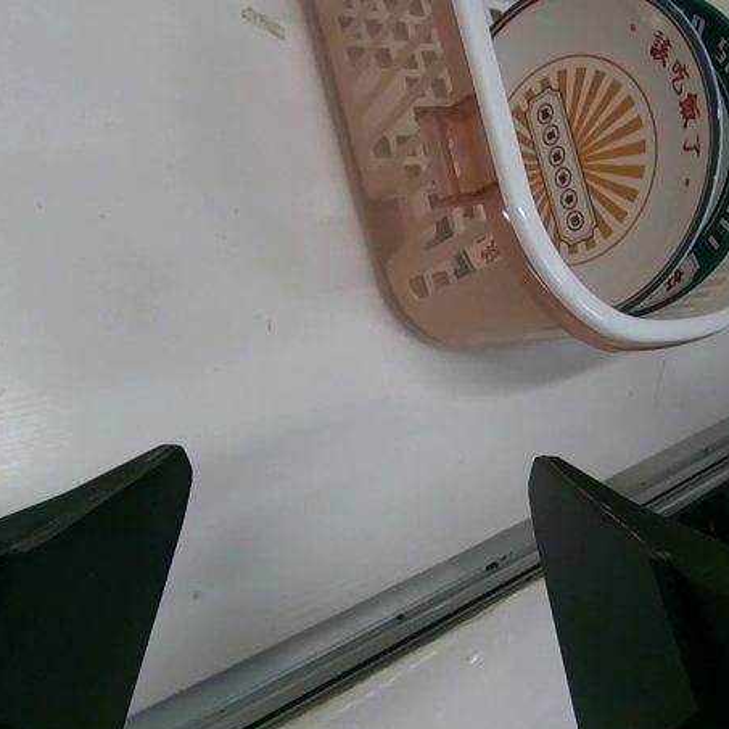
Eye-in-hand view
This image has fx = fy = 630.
The straight-line distance between the gripper tips and the dish rack @ (472,272) is 0.216 meters.
